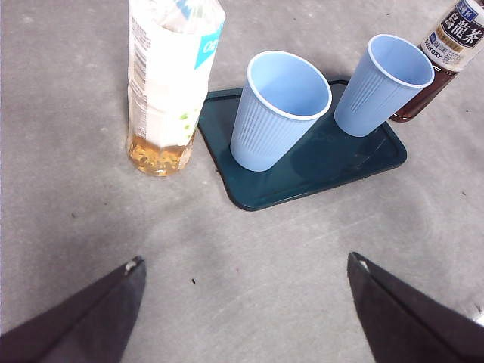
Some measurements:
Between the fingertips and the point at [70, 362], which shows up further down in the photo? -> The point at [70, 362]
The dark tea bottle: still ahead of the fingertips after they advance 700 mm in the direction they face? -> Nope
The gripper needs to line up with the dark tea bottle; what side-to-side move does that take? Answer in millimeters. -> 239 mm to the right
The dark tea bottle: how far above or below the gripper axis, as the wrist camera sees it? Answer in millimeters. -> 84 mm up
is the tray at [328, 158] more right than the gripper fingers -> Yep
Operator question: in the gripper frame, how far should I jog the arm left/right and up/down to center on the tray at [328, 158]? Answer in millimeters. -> 100 mm to the right and 52 mm down
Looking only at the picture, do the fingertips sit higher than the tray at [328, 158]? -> Nope
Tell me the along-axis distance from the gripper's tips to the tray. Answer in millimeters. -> Approx. 309 mm
